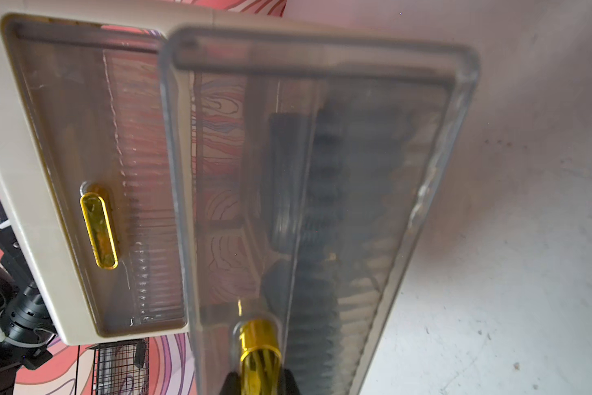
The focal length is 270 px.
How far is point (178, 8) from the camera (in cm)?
12.2
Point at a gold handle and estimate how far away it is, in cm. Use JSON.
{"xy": [96, 210], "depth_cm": 15.6}
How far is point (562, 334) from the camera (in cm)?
12.4
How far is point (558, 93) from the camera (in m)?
0.122
